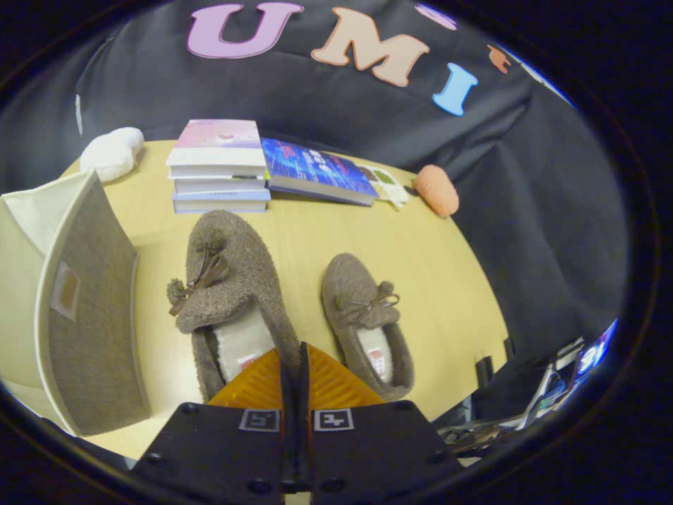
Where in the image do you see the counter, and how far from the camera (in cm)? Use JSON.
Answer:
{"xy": [440, 280], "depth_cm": 48.3}

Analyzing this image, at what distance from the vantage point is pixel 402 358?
24.5 cm

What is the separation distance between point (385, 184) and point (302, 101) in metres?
0.398

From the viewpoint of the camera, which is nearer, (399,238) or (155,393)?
(155,393)

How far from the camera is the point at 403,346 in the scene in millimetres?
255

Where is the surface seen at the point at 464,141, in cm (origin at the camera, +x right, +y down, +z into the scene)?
(59.5, -56.1, 79.2)

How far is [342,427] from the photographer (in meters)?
0.054

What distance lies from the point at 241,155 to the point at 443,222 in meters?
0.625

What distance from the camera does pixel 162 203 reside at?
310 mm

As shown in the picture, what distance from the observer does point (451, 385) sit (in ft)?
1.048

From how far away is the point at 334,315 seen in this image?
27.3cm

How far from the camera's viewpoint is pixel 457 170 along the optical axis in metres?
0.909

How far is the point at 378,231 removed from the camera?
489 millimetres

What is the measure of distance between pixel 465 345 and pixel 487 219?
2.245 feet

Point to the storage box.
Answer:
[55, 301]

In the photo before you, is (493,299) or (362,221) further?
(493,299)

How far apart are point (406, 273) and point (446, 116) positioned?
78.2 cm

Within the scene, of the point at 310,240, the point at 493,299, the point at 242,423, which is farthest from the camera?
the point at 493,299

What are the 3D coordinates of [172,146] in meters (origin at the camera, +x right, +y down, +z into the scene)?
(-0.406, -0.328, 0.425)
